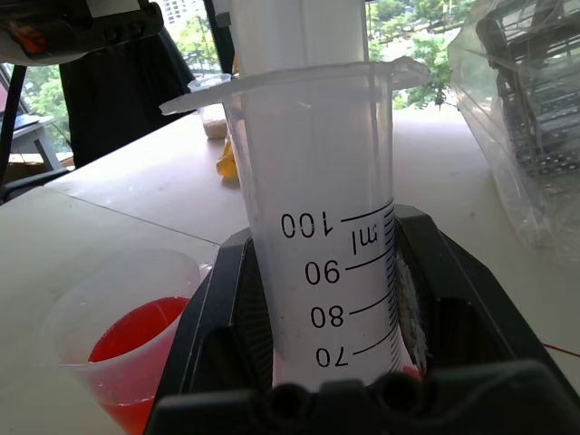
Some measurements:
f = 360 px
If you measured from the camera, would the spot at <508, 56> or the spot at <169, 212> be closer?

The spot at <508, 56> sits closer.

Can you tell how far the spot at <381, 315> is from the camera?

Around 8.3 cm.

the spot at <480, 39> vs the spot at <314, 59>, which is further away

The spot at <480, 39>, I'd say.

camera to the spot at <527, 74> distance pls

Estimated at 25.3 cm.

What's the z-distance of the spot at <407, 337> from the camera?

Close to 8.1 cm.

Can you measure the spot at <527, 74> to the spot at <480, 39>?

About 5.1 cm, straight-line.

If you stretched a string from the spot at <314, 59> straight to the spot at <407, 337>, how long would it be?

Estimated: 6.3 cm.

